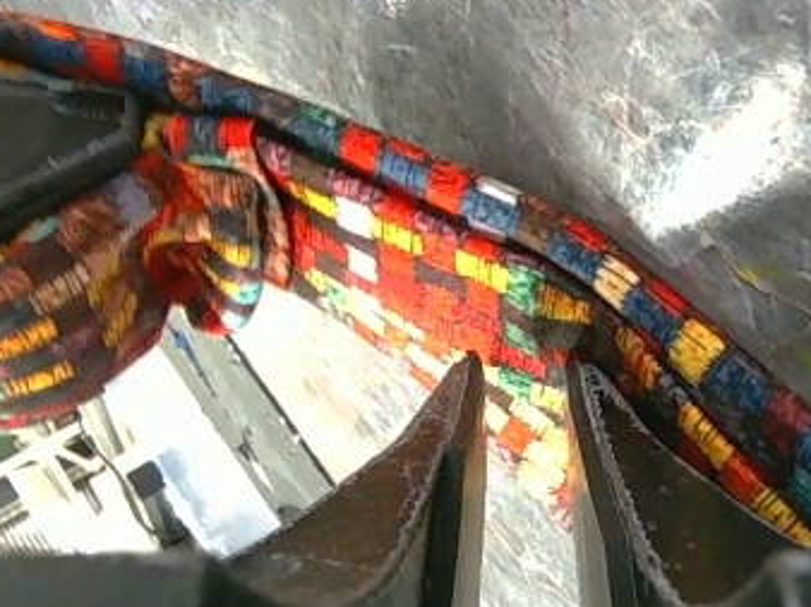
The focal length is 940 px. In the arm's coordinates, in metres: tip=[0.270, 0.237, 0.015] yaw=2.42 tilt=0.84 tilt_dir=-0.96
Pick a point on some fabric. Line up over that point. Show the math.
Fabric: at (250, 190)
Spot straight below the gripper: (540, 378)
Error right in the picture: about -0.048 m
Error up in the picture: about 0.022 m
Picture right, in the arm's axes = (cos(yaw), sin(yaw)) = (cos(2.42), sin(2.42)) = (-0.751, 0.661)
Picture up, in the arm's axes = (-sin(yaw), cos(yaw)) = (-0.661, -0.751)
Move = error right * picture right + error up * picture up = -0.048 * (-0.751, 0.661) + 0.022 * (-0.661, -0.751) = (0.022, -0.048) m
Goal = tip + move = (0.270, 0.237) + (0.022, -0.048) = (0.292, 0.189) m
Length of the move = sqrt(0.022^2 + (-0.048)^2) = 0.053 m
Lined up before the move (within 0.02 m)? 0.053 >= 0.02, so no
